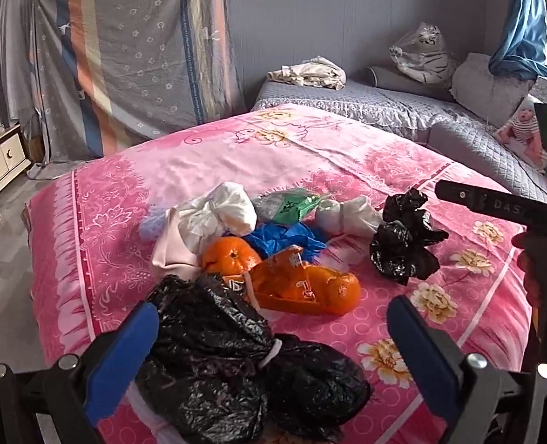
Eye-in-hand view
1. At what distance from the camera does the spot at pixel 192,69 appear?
Looks like 160 centimetres.
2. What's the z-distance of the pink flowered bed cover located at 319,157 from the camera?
It's 50 centimetres away.
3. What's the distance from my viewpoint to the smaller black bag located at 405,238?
Looks like 28 centimetres.
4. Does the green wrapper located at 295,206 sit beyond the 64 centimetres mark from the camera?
no
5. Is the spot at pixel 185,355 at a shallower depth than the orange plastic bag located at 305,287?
yes
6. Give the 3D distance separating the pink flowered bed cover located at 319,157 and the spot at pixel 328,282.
Straight line: 32 centimetres.
